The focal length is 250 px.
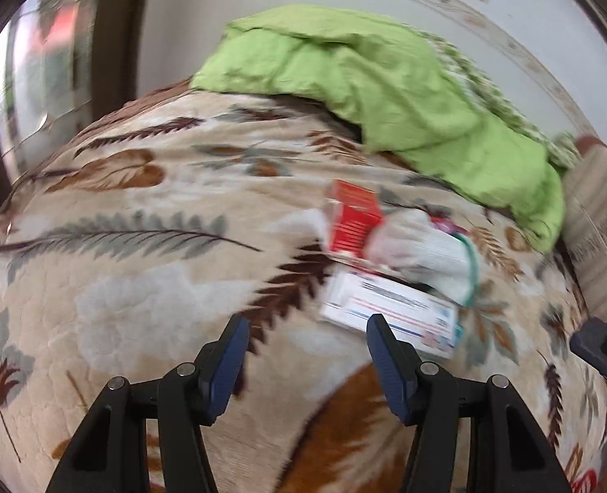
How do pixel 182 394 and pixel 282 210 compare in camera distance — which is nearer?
pixel 182 394

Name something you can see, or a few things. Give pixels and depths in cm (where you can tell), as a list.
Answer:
- crumpled white-green wrapper [424,253]: 17.5 cm
- striped cushion [601,235]
- red packet [352,220]: 20.9 cm
- white box [391,309]: 17.7 cm
- leaf-patterned blanket [153,292]: 16.1 cm

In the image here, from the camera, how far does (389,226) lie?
19.8cm

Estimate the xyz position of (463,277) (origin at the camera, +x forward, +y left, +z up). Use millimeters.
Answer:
(160, -119, -23)

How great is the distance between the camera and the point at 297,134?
0.420m

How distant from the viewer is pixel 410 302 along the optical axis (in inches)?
7.20

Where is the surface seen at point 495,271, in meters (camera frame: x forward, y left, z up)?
(0.318, -0.305, -0.037)

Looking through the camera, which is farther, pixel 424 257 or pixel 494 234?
pixel 494 234

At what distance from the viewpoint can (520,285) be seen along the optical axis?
0.315 meters

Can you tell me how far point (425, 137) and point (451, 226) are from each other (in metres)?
0.271

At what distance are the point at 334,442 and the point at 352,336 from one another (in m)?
0.084

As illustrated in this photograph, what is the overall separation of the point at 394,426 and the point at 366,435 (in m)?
0.024

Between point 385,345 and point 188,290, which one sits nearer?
point 385,345

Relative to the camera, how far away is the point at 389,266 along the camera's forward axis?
0.641ft

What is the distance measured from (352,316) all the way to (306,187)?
0.595 feet

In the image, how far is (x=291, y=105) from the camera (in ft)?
1.631

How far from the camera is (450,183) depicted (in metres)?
0.502

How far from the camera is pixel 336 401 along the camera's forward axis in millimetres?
143
